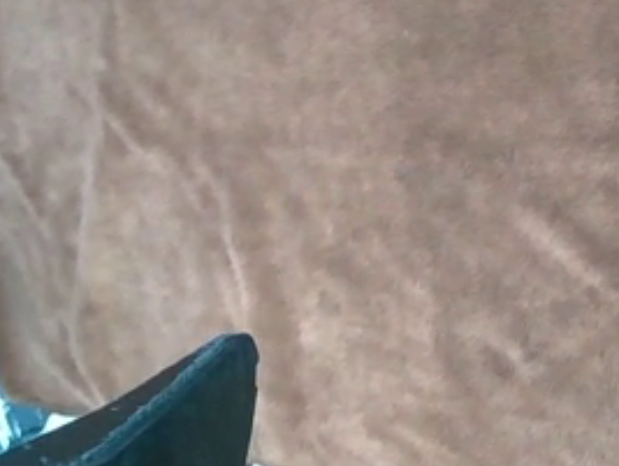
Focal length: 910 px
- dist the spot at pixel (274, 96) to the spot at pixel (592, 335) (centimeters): 15.5
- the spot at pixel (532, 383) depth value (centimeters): 30.6
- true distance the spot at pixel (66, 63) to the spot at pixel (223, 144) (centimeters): 11.4
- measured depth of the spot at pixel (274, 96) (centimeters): 36.0
